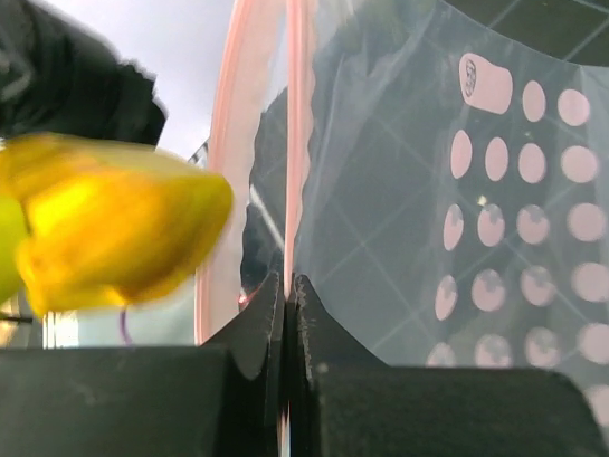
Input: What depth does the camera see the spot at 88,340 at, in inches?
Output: 27.5 inches.
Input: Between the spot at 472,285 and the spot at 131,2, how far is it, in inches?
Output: 21.9 inches.
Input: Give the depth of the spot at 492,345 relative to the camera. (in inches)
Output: 14.3 inches.
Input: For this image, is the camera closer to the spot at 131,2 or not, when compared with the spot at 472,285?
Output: No.
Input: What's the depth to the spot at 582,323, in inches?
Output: 13.4 inches.
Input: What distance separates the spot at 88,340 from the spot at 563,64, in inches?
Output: 29.2 inches.
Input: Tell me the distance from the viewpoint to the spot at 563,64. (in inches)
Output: 16.6 inches.
